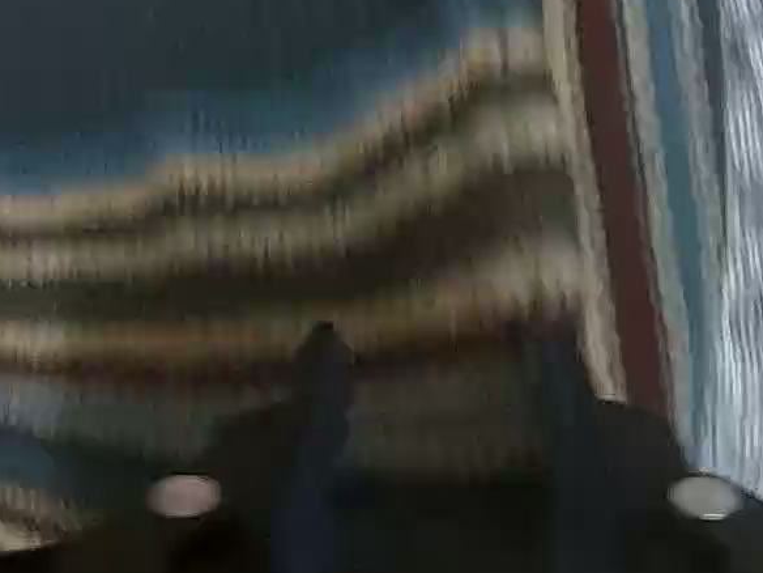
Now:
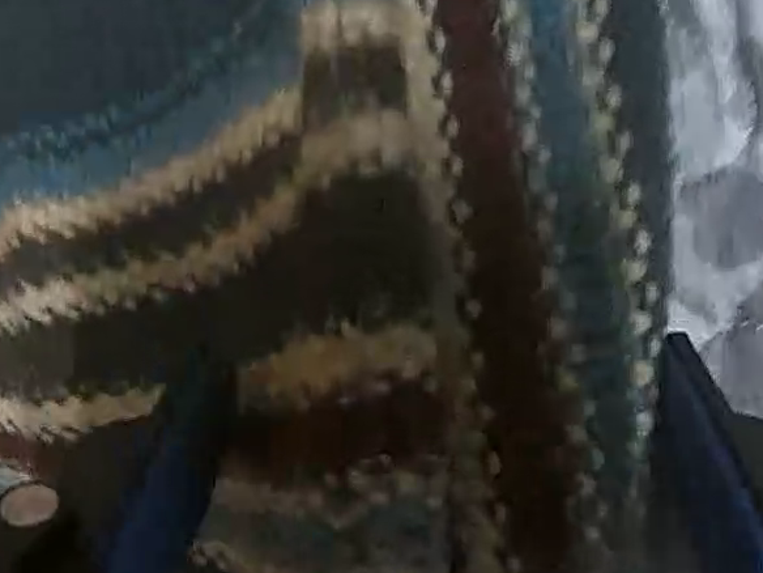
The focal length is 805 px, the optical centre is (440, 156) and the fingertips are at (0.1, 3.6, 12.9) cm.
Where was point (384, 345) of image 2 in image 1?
[535, 296]
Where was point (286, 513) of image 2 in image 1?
[429, 446]
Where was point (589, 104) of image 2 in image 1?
[693, 121]
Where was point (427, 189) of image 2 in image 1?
[574, 172]
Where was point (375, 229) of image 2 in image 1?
[529, 201]
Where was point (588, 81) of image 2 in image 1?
[693, 105]
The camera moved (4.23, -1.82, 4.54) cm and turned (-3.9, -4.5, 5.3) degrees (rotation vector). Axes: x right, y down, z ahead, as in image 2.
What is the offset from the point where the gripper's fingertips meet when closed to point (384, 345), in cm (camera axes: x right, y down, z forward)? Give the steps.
Match in image 1: (535, 296)
Lens distortion: small
With the camera's turn undone = (535, 296) rotated by (3.9, 4.5, -5.3) degrees = (609, 229)
Shift in x = 609 - 384 = 225 px
Pixels from centre = 609 - 440 = 169 px
Depth = (focal length * move right - pixels from centre * move ahead) / shift = (805 * 4.23 - 169 * 4.54) / 225 = (3405.15 - 767.26) / 225 = 2637.89 / 225 = 11.7 cm
Right of the camera = (x - centre x) * depth / focal length = (384 - 440) * 11.7 / 805 = -0.8 cm
Down from the camera = (y - centre y) * depth / focal length = (345 - 156) * 11.7 / 805 = 2.7 cm
Offset = (right, down, depth) - fingertips = (-0.8, 2.7, 11.7) - (0.1, 3.6, 12.9) = (-0.9, -0.9, -1.2) cm
Between the fingers? maybe
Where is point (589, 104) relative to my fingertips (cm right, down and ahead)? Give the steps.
Match in image 1: (693, 121)
Lens distortion: small
With the camera's turn undone = (693, 121) rotated by (3.9, 4.5, -5.3) degrees = (759, 37)
Shift in x = 759 - 589 = 170 px
Pixels from centre = 759 - 440 = 319 px
Depth = (focal length * move right - pixels from centre * move ahead) / shift = (805 * 4.23 - 319 * 4.54) / 170 = (3405.15 - 1448.26) / 170 = 1956.89 / 170 = 11.5 cm
Right of the camera = (x - centre x) * depth / focal length = (589 - 440) * 11.5 / 805 = 2.1 cm
Down from the camera = (y - centre y) * depth / focal length = (104 - 156) * 11.5 / 805 = -0.7 cm
Offset = (right, down, depth) - fingertips = (2.1, -0.7, 11.5) - (0.1, 3.6, 12.9) = (2.0, -4.3, -1.4) cm
Between the fingers? no
